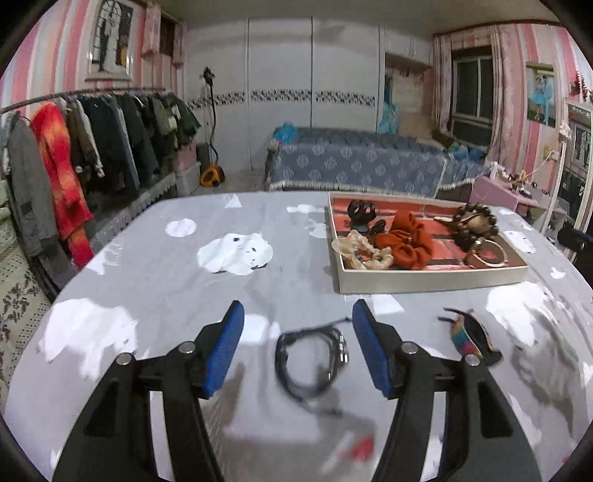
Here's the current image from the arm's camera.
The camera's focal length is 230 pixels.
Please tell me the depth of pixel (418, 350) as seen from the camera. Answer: about 6.9cm
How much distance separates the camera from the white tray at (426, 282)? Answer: about 24.1cm
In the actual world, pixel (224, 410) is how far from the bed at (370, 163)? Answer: about 153.4cm
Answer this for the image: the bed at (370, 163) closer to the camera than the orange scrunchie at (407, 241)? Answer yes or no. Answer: no
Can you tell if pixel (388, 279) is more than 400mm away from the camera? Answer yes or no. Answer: no
